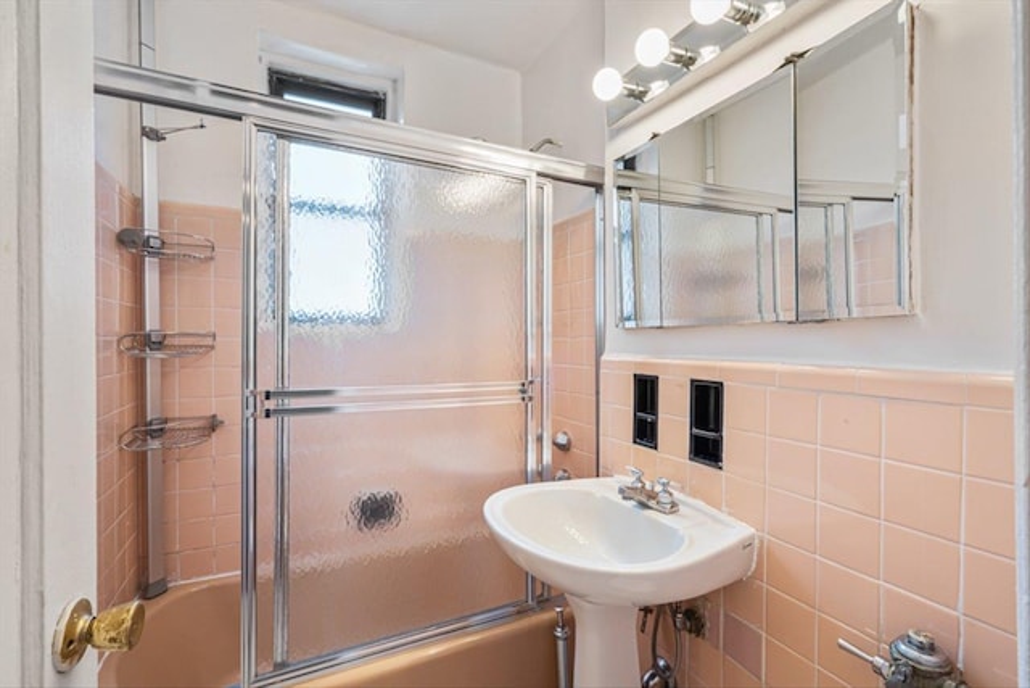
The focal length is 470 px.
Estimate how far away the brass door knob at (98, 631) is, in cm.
40.6
